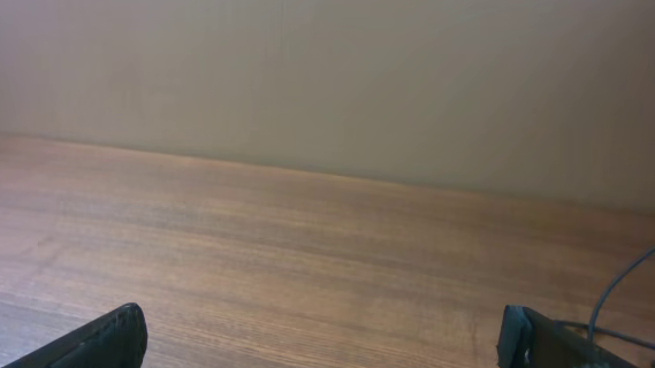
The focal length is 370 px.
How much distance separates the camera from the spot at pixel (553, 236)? 49.5cm
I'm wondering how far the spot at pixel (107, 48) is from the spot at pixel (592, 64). 76.3cm
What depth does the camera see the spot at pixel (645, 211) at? 57.7cm
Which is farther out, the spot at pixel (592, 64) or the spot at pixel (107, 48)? the spot at pixel (107, 48)
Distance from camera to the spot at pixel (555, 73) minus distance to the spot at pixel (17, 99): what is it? -19.6cm
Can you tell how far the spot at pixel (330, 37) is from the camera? 56.5cm
